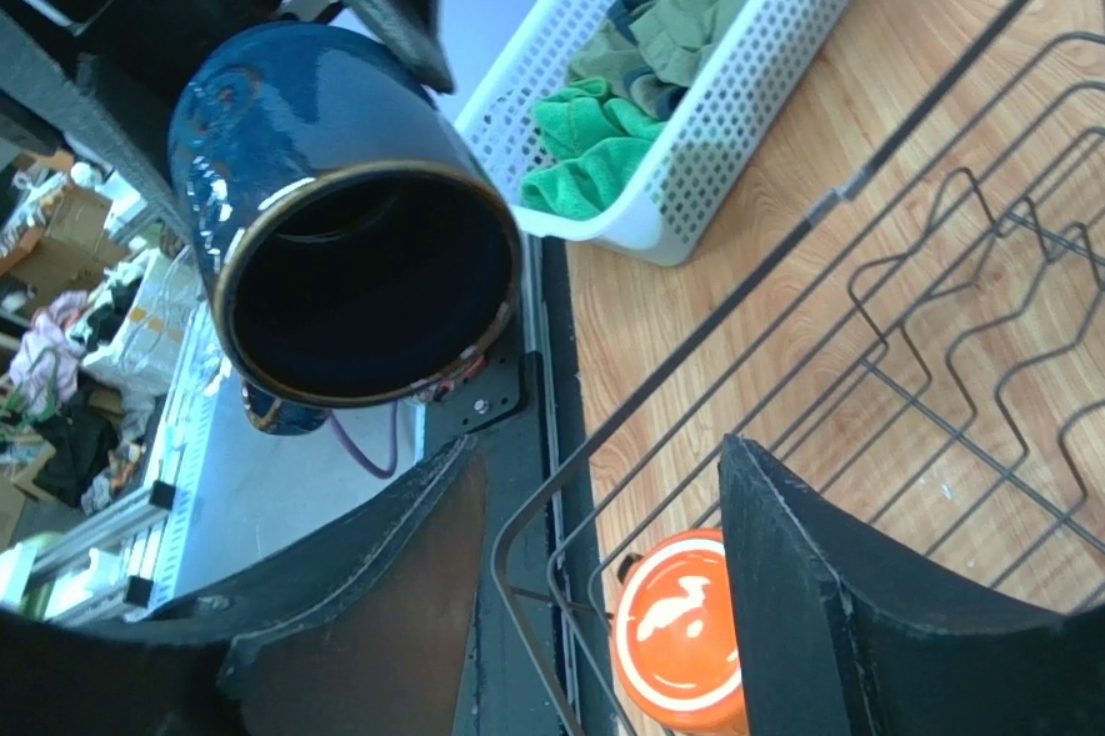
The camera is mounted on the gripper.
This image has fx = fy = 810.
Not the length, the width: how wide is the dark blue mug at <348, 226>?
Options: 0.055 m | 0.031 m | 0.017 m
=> 0.055 m
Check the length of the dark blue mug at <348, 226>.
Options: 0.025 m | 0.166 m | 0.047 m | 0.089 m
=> 0.089 m
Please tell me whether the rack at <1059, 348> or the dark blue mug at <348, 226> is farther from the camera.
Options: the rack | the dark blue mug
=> the rack
